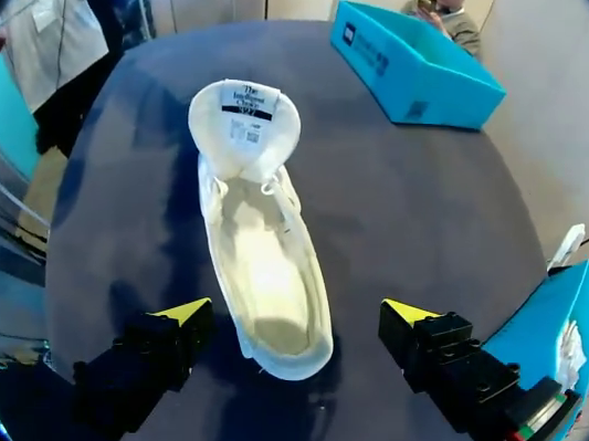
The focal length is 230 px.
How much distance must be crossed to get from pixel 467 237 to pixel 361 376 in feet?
0.860

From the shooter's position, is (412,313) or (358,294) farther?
(358,294)

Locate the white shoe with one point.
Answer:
(259,268)

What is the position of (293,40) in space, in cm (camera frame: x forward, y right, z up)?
(49.5, -0.5, 49.0)

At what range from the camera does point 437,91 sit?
302 mm

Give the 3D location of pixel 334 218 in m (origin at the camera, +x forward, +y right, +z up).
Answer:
(0.286, 0.049, 0.003)

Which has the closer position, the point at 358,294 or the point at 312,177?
the point at 358,294

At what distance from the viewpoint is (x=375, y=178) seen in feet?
1.040

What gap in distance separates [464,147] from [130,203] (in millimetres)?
617

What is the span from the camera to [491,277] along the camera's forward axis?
0.269m

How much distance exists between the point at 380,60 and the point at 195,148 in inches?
14.55

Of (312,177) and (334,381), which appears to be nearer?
(334,381)

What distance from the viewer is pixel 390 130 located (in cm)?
36.5

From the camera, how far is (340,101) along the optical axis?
1.262 feet

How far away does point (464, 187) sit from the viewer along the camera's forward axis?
1.098ft

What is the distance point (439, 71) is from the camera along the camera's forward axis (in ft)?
0.849

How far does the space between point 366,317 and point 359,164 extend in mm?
212

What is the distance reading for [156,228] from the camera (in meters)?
0.258
